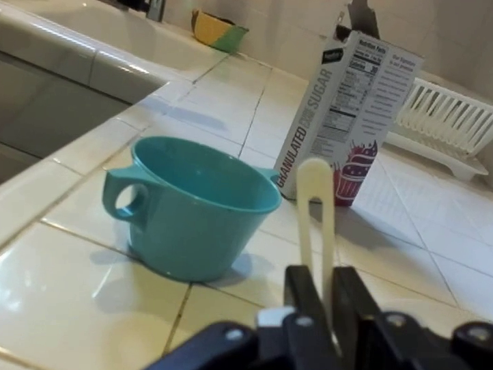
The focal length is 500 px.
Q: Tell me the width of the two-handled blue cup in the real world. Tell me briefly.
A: Measured across, the two-handled blue cup comes to 9.1cm.
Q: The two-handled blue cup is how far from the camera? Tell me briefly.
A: The estimated depth of the two-handled blue cup from the camera is 34.6cm.
